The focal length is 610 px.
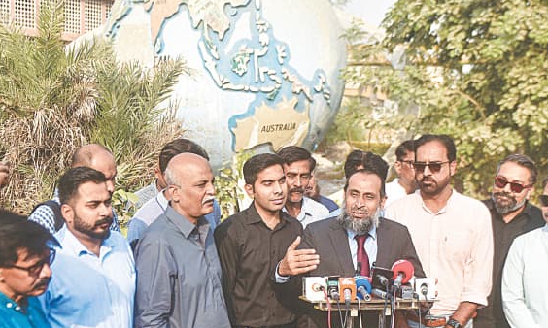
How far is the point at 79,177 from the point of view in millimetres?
2822

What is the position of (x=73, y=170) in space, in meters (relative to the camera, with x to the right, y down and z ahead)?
(-0.96, 0.03, 2.90)

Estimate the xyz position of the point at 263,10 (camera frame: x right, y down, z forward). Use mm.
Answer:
(-132, -1943, 7769)

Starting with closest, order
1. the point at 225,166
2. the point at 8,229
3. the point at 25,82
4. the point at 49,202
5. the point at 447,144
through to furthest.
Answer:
the point at 8,229, the point at 49,202, the point at 447,144, the point at 25,82, the point at 225,166

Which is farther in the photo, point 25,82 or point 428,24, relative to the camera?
point 428,24

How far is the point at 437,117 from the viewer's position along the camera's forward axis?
29.1 ft

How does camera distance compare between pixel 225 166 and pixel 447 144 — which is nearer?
pixel 447 144

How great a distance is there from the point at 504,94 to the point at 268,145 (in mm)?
3101

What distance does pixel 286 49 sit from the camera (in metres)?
7.85

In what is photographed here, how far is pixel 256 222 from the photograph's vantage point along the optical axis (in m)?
3.54

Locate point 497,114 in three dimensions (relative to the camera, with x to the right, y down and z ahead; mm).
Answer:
(2941, -658, 8290)

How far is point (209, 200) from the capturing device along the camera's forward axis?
3.13 m

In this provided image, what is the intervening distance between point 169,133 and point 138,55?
134cm

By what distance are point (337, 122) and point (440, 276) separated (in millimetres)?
12651

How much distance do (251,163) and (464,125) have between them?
221 inches

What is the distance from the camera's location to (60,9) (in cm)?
642

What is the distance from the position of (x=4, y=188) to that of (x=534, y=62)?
6372mm

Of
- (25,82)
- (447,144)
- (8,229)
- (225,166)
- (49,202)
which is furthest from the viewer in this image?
(225,166)

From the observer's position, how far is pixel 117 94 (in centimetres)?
643

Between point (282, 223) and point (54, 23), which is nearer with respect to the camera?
point (282, 223)

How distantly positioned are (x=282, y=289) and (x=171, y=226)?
799 millimetres

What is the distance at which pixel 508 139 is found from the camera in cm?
801

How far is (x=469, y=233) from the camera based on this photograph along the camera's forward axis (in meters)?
3.59
